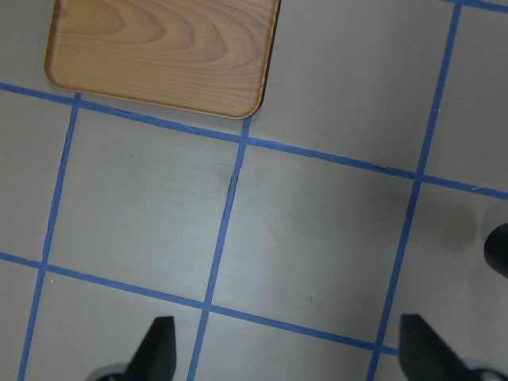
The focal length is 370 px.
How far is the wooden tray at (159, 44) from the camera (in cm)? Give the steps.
Real size ≈ 31.2 cm
Edges: (50, 24), (268, 61)
Size in the image = √((268 - 50)² + (61 - 24)²) = 221 px
Depth = focal length × real size / size in the image = 370 × 31.2 / 221 = 52.2 cm
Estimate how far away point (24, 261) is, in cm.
52.9
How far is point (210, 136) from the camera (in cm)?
50.8
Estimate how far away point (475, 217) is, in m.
0.491
